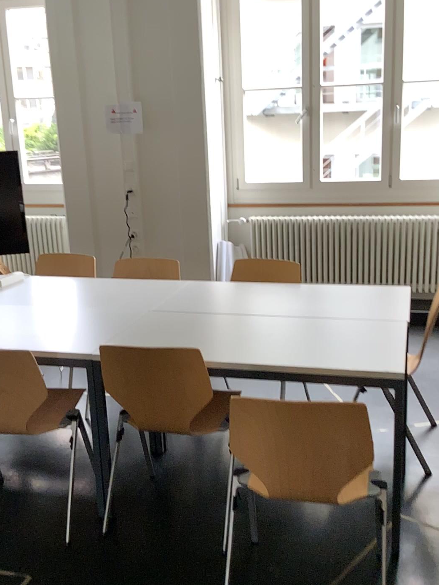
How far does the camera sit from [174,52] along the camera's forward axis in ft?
15.9

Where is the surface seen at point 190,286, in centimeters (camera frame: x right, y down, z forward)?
(-15, -3, 354)

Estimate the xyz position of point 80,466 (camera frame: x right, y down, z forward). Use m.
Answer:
(-0.65, 0.81, 3.18)

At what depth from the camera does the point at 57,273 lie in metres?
4.14

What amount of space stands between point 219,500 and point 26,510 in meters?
0.82

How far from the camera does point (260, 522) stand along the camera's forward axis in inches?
105

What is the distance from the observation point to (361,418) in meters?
1.99

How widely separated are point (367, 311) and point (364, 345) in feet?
1.30

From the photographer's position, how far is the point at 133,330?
119 inches

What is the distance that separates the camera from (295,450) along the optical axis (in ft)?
6.65

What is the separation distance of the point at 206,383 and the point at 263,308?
68 cm

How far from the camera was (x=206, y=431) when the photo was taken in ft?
8.78

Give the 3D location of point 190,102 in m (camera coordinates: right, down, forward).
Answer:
(-0.21, -1.39, 4.92)

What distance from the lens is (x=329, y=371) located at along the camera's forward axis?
2.39m

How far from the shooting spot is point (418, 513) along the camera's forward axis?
8.95ft
